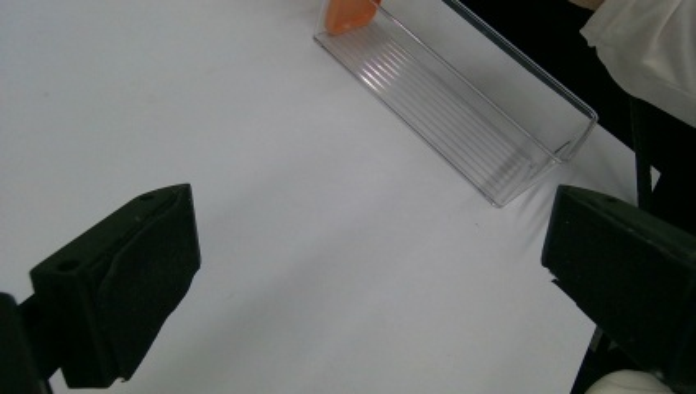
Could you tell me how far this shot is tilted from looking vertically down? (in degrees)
37

